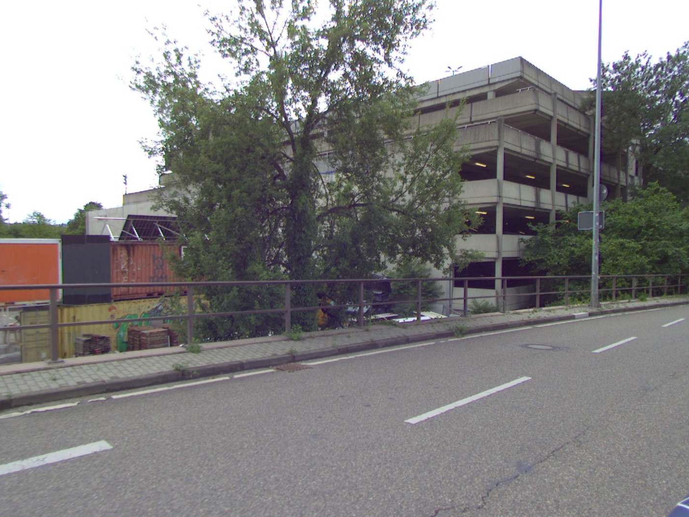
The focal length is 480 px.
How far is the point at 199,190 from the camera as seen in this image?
1069 centimetres

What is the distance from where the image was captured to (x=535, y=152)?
2949 cm

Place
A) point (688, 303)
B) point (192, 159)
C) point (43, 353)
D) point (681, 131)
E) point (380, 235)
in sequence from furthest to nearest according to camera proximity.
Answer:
point (681, 131), point (688, 303), point (43, 353), point (380, 235), point (192, 159)

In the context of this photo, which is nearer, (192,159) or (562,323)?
(192,159)

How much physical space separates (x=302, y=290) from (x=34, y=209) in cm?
7513

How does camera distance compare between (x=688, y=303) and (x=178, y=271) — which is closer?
(x=178, y=271)

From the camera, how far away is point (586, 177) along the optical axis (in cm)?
4237

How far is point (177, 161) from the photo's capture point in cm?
1163

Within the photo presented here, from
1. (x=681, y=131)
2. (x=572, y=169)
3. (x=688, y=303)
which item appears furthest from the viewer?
(x=572, y=169)

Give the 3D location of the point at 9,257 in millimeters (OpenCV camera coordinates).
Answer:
(-13552, -48, 18521)

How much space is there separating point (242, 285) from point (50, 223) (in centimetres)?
7541

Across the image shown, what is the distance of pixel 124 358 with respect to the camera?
62.9ft

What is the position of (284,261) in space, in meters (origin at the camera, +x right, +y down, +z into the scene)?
(-1.45, 0.06, 11.48)

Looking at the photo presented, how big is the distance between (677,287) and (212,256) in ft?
87.2

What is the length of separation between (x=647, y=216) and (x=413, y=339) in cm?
2134

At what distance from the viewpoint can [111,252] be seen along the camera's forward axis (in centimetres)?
2156

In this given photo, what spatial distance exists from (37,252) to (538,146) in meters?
27.2

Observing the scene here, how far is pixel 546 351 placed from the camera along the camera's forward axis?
8.95 metres

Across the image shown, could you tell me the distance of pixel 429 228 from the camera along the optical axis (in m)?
13.1

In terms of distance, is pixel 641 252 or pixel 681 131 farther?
pixel 681 131

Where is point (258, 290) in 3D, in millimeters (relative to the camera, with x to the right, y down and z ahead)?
(-1736, 622, 9567)

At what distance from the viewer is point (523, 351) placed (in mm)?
9016

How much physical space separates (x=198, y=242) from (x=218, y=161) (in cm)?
252
